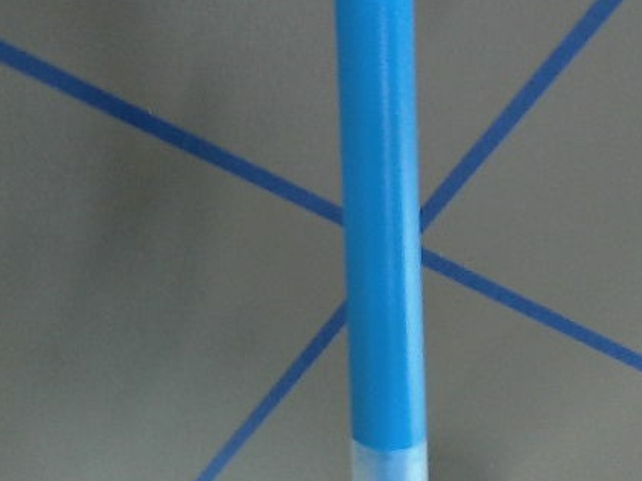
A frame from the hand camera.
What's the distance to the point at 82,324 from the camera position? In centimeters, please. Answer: approximately 39.0 centimeters
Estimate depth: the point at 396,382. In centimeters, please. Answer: approximately 14.0 centimeters
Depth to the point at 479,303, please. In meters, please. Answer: approximately 0.393 meters
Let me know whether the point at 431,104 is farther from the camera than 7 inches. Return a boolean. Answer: true
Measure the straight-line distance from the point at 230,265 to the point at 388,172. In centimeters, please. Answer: approximately 24.7 centimeters
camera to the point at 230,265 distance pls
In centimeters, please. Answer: approximately 37.1 centimeters
